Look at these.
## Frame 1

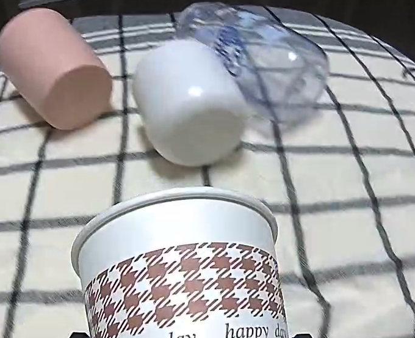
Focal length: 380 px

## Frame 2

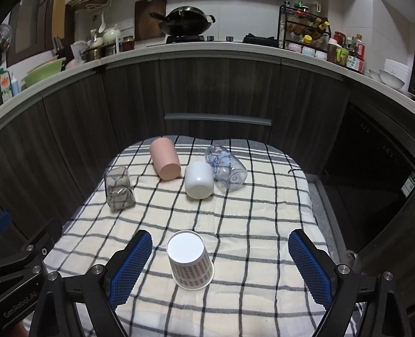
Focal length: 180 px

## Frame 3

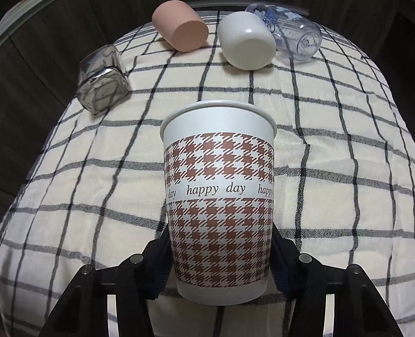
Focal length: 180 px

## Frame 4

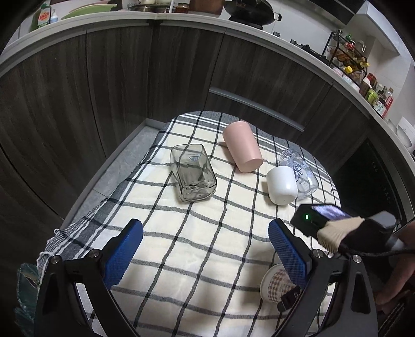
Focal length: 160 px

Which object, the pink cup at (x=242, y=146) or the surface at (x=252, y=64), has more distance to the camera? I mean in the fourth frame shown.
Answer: The surface at (x=252, y=64)
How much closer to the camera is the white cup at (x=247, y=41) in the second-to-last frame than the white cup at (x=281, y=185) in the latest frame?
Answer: 0.140 m
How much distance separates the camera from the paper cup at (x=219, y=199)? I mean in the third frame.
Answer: ~0.076 m
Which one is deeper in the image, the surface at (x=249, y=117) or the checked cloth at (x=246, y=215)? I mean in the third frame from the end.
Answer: The surface at (x=249, y=117)
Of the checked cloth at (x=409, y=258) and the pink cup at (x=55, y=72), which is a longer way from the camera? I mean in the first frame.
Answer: The pink cup
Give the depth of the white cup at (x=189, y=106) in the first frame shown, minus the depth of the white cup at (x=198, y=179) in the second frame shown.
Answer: -0.165 m
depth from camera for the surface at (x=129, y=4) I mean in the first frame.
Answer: ~0.764 m
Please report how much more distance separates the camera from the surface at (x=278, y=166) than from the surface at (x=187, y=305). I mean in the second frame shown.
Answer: ~0.284 m
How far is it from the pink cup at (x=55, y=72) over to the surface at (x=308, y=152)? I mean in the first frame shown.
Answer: ~0.191 m
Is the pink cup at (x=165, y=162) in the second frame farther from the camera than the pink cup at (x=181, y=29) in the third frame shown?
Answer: Yep
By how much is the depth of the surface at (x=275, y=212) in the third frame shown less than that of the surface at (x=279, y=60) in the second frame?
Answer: 0.570 m
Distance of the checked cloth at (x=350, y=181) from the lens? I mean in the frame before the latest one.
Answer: ~0.131 m
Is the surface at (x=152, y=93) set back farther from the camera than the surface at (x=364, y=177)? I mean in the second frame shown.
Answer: Yep
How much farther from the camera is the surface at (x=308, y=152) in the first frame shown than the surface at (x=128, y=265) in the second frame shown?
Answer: 0.196 m
